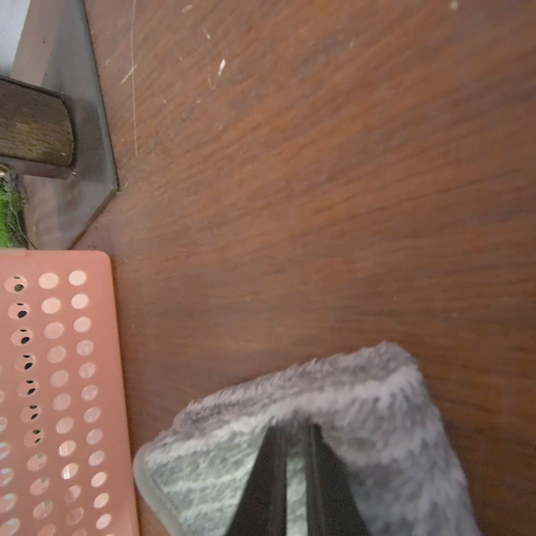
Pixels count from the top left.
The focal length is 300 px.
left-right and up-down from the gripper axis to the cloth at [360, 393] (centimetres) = right by 2.2, up by 2.2
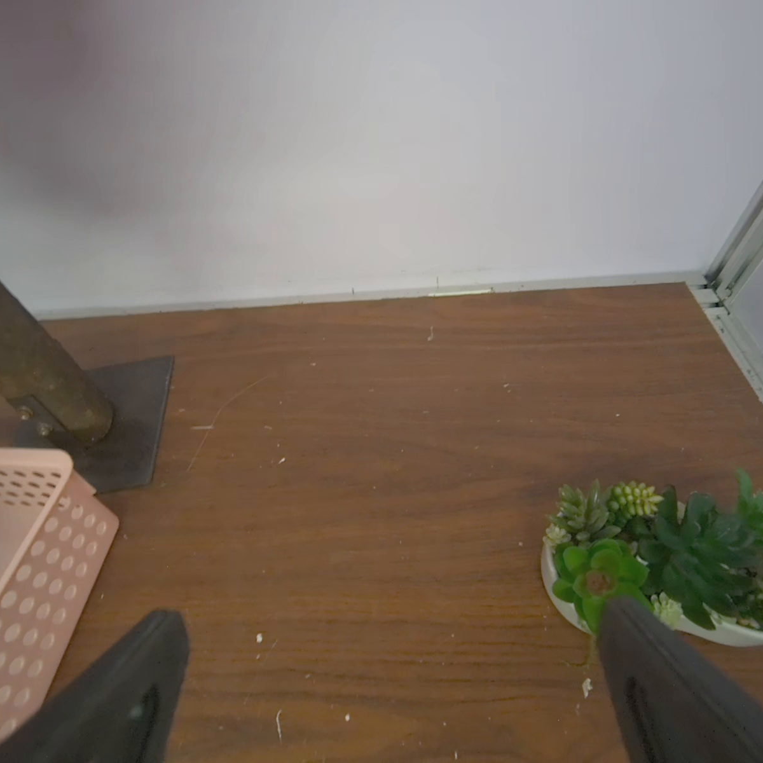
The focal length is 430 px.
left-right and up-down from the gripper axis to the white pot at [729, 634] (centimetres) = right by 21.4, down by 15.2
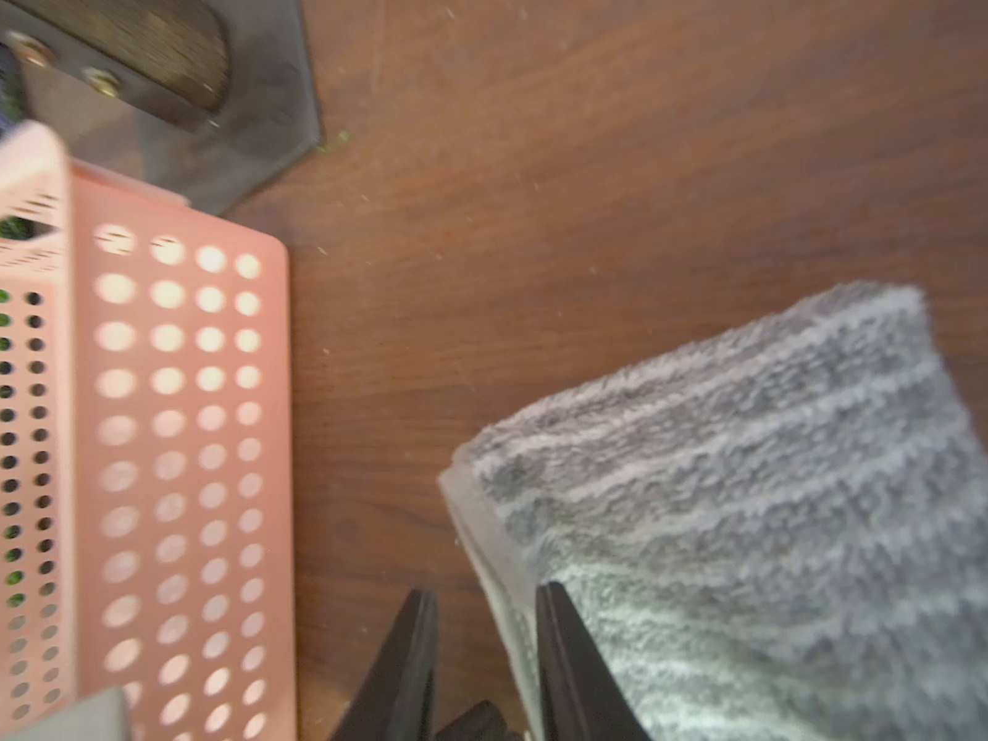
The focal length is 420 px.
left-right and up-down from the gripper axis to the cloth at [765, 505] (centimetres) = right by 7.3, up by 1.5
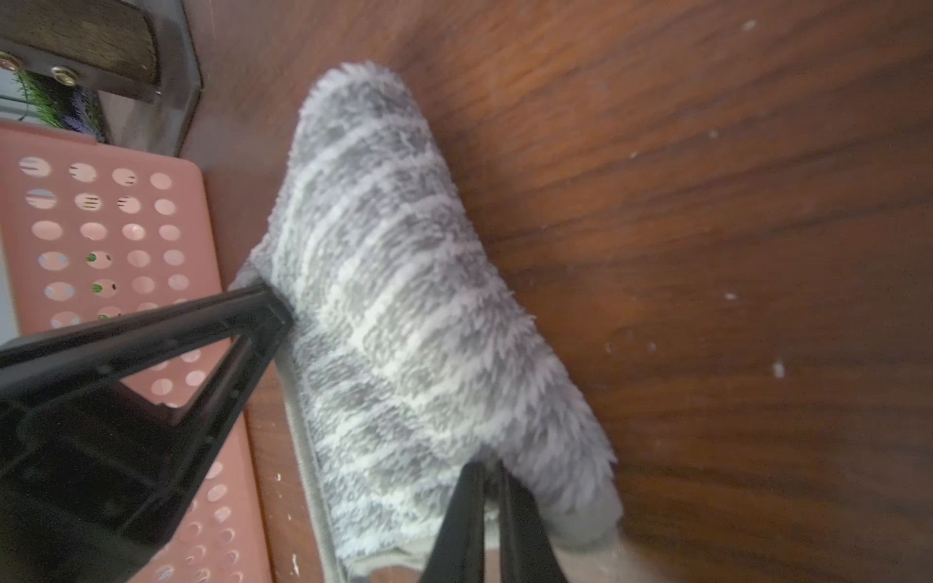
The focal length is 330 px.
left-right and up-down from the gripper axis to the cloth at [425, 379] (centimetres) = left by 1.3, up by 3.1
